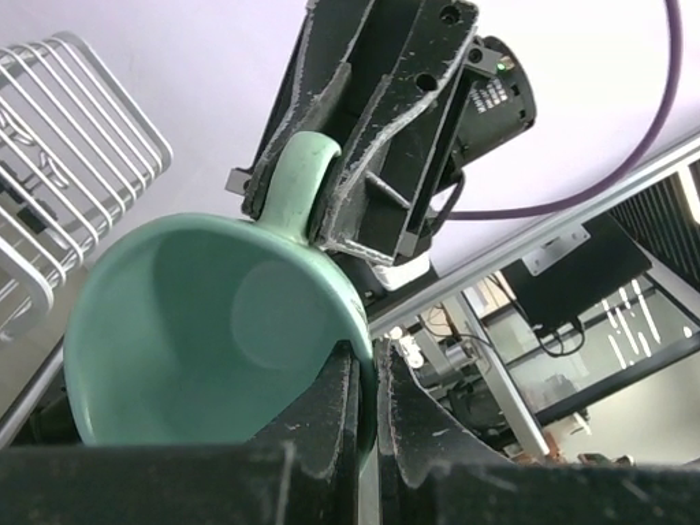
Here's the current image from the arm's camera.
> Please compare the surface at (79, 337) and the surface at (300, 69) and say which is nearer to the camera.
surface at (79, 337)
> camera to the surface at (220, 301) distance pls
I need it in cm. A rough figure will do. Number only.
17
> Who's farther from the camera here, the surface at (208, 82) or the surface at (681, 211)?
surface at (681, 211)
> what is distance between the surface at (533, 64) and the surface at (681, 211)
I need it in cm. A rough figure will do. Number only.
411
